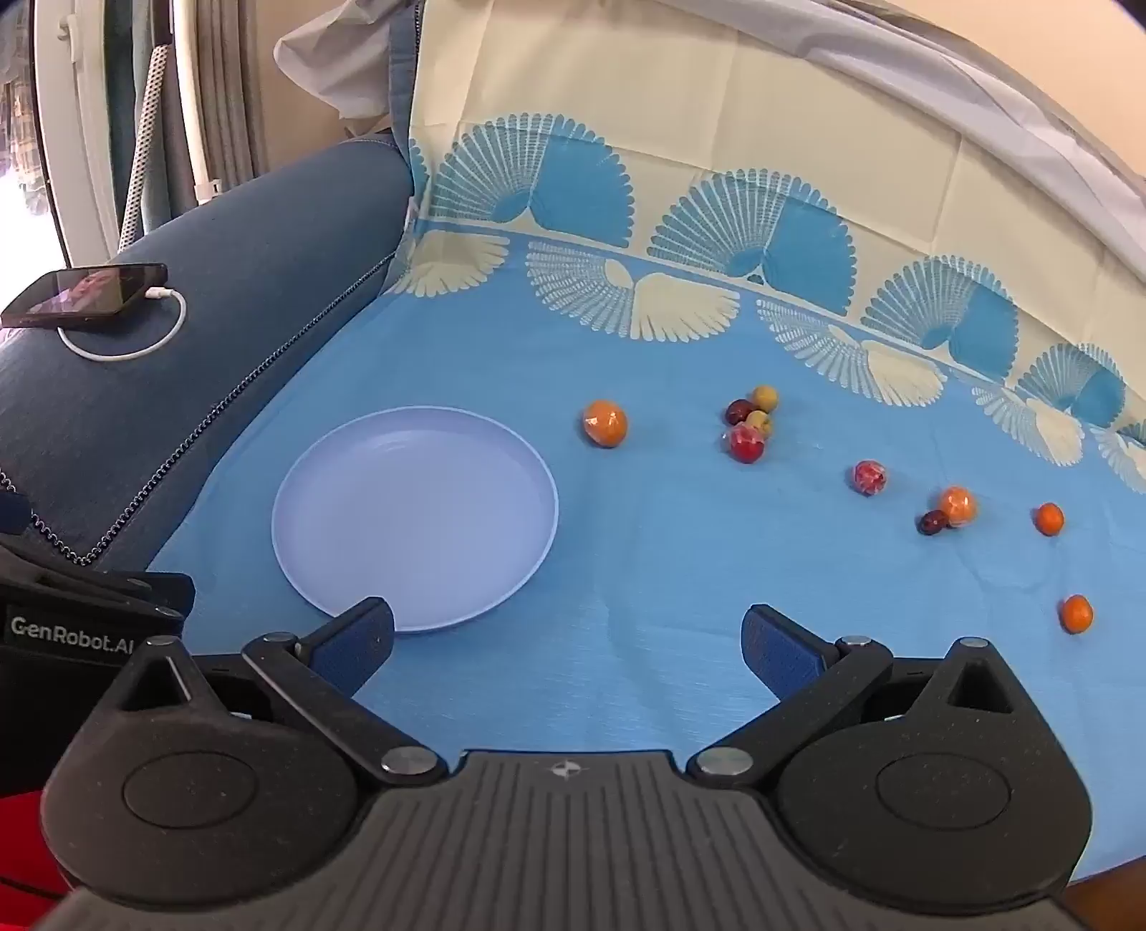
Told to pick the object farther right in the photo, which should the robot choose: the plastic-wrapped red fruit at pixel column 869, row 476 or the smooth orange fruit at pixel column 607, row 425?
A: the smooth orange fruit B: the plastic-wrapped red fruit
B
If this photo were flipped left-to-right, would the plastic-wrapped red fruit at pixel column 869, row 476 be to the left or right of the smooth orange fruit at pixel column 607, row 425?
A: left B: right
A
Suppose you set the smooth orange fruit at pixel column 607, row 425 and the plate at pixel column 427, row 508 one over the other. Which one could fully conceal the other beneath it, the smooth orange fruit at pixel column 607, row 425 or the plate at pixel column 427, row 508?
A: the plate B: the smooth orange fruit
A
